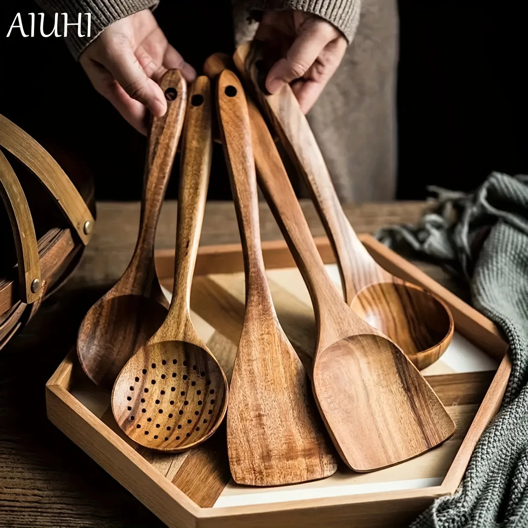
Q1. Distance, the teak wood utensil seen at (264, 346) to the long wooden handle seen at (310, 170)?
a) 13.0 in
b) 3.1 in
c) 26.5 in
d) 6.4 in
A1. d) 6.4 in

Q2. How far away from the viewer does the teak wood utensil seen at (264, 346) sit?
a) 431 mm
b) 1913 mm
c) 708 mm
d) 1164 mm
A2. c) 708 mm

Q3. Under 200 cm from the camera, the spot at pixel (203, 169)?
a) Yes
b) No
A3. a) Yes

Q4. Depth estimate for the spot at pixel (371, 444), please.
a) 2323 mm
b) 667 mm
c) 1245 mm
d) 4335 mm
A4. b) 667 mm

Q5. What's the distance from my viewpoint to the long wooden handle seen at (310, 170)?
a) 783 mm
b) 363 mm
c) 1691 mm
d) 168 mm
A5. a) 783 mm

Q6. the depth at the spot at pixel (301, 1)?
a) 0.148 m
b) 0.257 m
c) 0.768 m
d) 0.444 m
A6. c) 0.768 m

